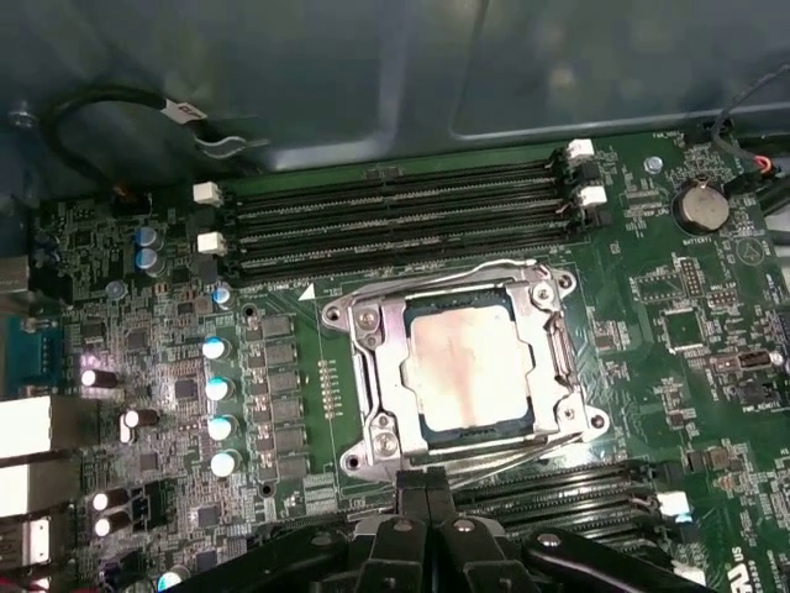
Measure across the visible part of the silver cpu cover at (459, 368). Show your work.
Actual size ~ 8.3 cm
Edges: (357, 388), (572, 348)
Size in pixels = sqrt((572 - 357)**2 + (388 - 348)**2) = 219 px
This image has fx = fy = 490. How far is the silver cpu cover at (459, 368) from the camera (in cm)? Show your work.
Depth = focal length * actual size / size in pixels = 490 * 8.3 / 219 = 18.6 cm
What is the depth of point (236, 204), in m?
0.192
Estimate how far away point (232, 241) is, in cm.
18.1
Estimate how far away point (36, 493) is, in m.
0.149
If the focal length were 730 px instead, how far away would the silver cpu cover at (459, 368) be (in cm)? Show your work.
Depth = focal length * actual size / size in pixels = 730 * 8.3 / 219 = 27.7 cm
